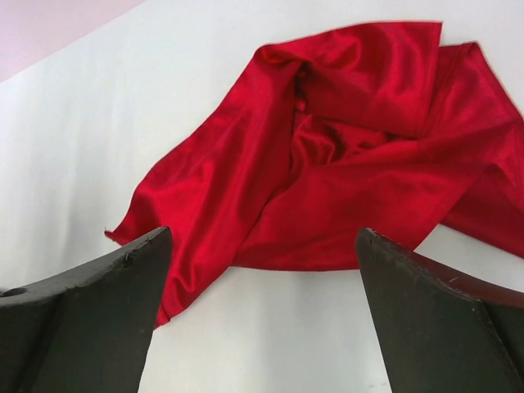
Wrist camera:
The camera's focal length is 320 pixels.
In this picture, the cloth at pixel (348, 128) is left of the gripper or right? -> right
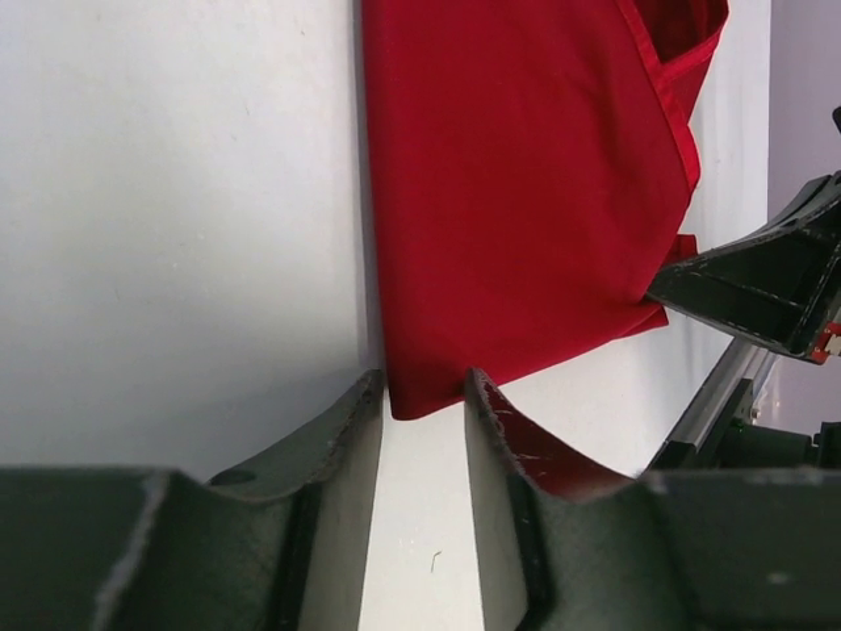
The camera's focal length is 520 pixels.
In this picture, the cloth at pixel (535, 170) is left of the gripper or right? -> right
